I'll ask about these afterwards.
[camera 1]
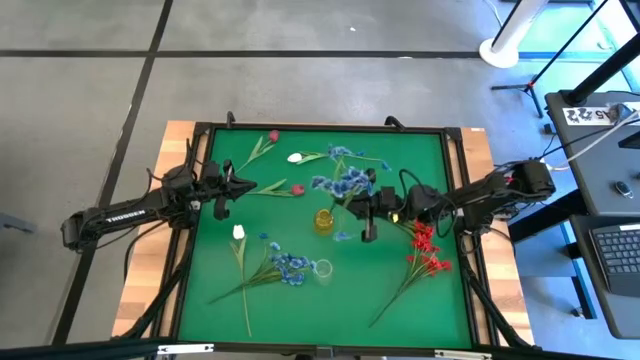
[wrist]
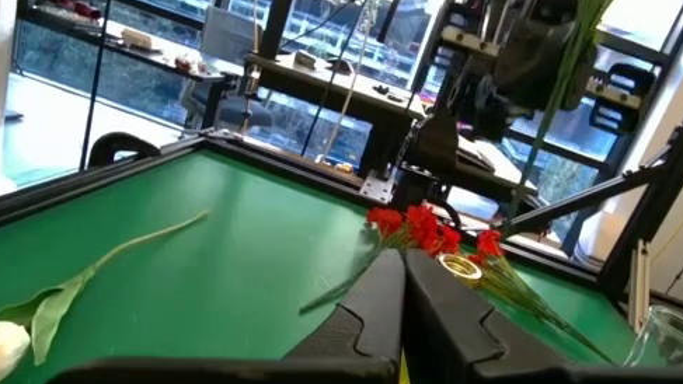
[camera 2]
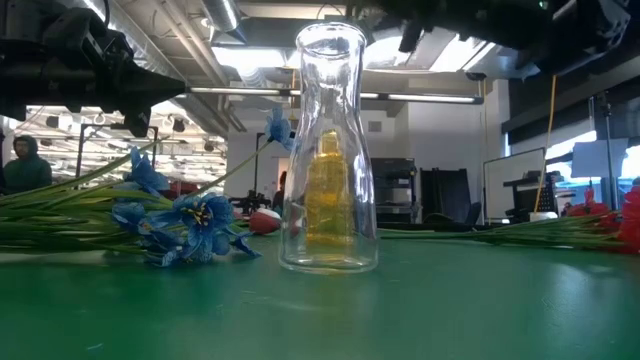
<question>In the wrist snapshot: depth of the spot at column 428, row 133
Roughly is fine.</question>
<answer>Approx. 0.70 metres</answer>
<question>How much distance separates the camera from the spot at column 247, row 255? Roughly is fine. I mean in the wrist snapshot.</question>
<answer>Approx. 0.53 metres</answer>
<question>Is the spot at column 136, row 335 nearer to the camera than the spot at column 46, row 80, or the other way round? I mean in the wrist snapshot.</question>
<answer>The spot at column 136, row 335</answer>
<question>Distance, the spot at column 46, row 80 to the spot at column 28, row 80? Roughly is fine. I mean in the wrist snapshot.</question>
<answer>Approx. 0.18 metres</answer>
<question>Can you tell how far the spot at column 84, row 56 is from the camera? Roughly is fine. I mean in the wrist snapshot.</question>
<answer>Approx. 3.48 metres</answer>
